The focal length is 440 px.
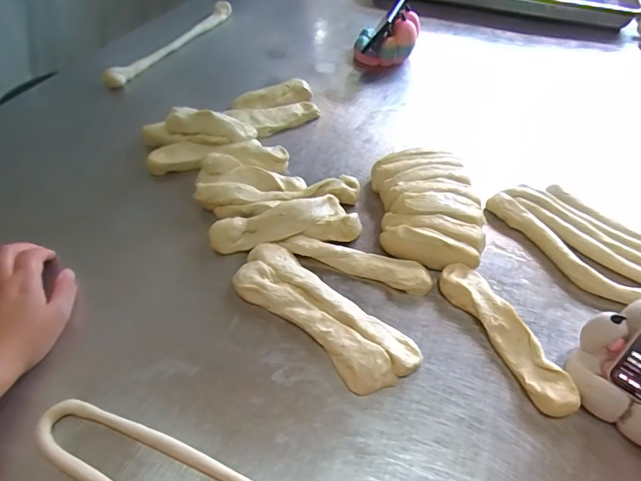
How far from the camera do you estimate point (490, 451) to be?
1.198ft

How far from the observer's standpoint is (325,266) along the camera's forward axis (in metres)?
0.488

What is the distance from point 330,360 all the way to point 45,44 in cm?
100.9

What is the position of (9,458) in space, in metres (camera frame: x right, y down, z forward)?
(-0.250, 0.175, 0.362)

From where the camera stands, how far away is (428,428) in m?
0.381

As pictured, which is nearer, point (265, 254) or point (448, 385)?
point (448, 385)

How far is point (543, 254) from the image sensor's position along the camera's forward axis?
50.5cm

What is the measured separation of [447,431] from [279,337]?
0.174 m

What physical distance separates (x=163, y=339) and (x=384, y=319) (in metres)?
0.216

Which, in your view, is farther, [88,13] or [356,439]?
[88,13]

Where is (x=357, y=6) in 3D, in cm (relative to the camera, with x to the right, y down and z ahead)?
(8.0, -50.7, 95.8)

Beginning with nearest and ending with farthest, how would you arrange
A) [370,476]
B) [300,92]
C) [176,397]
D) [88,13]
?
[370,476] < [176,397] < [300,92] < [88,13]

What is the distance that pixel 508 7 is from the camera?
0.978 meters

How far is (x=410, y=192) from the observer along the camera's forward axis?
511 millimetres

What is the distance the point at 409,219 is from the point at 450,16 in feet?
2.223

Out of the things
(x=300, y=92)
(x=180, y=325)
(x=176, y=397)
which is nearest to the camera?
(x=176, y=397)

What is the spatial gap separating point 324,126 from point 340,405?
0.412 m

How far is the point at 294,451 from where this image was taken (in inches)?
14.40

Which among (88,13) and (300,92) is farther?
(88,13)

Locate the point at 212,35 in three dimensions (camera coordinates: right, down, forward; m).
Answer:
(-0.196, -0.372, 0.813)

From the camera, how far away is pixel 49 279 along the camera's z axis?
0.423 meters

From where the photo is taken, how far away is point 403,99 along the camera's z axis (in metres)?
0.722

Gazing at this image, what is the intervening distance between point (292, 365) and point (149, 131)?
1.177 feet
